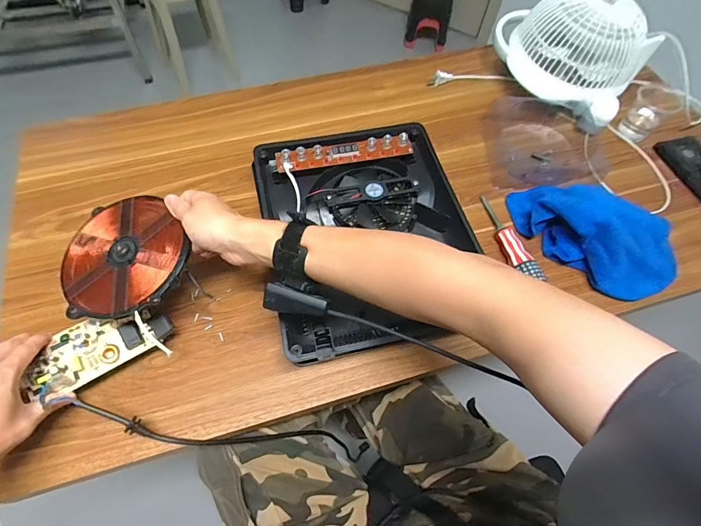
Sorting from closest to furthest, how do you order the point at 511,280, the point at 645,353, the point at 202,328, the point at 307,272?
the point at 645,353
the point at 511,280
the point at 307,272
the point at 202,328

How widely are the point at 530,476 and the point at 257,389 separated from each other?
40.3 centimetres

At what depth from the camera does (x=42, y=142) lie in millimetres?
637

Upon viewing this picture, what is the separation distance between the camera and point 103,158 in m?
0.646

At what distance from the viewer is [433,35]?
2083mm

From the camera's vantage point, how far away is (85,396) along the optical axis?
1.461ft

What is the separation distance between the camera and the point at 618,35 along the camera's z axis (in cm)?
69.6

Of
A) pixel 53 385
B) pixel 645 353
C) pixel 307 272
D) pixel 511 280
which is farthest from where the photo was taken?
pixel 53 385

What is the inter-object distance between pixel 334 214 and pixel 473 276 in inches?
12.21

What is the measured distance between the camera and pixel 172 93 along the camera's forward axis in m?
1.969

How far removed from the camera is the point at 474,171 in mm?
663

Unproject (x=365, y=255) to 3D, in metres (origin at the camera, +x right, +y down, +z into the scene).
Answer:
(0.012, -0.006, 0.337)

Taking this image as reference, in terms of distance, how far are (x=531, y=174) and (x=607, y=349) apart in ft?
1.631

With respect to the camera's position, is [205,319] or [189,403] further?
[205,319]

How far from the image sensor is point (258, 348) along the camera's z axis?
49.6 cm

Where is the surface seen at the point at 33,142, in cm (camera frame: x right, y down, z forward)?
(-53.9, -20.5, 63.3)

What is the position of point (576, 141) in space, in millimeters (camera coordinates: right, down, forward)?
(415, -225, 740)

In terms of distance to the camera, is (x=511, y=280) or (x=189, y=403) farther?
(x=189, y=403)

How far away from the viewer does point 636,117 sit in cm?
75.8

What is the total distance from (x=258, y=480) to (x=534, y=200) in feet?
1.808

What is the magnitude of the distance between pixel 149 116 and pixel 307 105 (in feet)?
0.940

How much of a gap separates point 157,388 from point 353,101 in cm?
60.0

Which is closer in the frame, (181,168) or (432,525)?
(432,525)
